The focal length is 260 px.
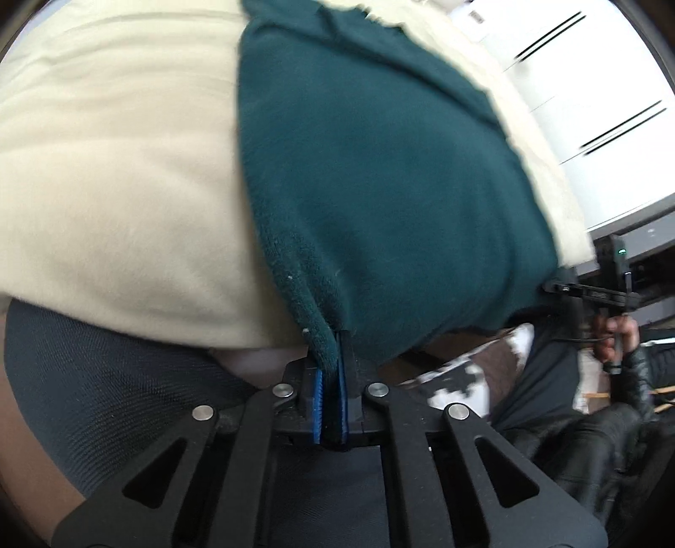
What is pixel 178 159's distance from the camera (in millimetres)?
88

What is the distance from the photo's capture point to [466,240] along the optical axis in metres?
0.16

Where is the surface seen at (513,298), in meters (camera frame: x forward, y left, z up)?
(0.228, -0.196, -0.028)

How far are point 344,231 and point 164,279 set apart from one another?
0.258 feet

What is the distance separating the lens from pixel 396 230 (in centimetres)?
13.3

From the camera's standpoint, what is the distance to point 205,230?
0.09 meters

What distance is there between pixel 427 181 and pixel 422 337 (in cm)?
10.0

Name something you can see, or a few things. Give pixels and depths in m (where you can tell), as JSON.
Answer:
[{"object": "cream blanket", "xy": [118, 168]}, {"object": "grey mesh fabric", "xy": [85, 387]}, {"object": "dark teal cloth", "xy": [379, 189], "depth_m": 0.133}]

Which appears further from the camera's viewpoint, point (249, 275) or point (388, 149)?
point (388, 149)

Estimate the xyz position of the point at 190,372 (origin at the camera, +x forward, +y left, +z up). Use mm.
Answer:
(89, 56, -40)

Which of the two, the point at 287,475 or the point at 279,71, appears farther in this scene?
the point at 279,71

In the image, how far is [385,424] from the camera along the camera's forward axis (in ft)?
0.20

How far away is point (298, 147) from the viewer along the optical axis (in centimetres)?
11.8

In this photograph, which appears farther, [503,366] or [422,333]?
[503,366]

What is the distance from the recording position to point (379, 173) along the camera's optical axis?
0.14m

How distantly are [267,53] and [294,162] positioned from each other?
0.10 meters

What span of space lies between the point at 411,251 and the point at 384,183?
0.130 ft

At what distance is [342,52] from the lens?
0.567ft
